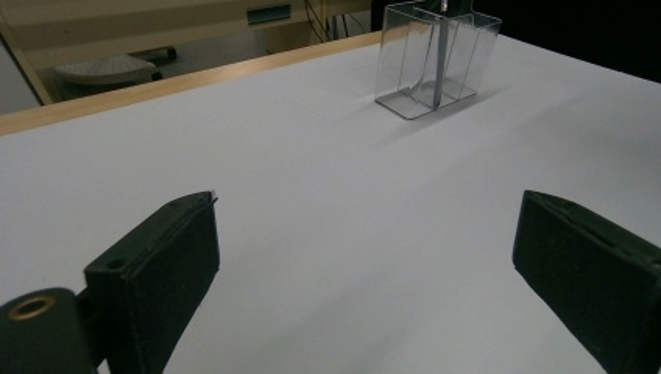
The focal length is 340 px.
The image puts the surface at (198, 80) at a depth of 468 millimeters.
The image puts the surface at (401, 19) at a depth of 318 millimeters.
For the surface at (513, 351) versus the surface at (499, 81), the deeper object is the surface at (499, 81).
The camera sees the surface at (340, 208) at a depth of 262 millimeters.
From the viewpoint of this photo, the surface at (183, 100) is 380 millimeters away.
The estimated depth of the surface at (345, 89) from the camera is 415 millimeters.
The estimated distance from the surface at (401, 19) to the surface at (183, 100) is 249 millimeters.
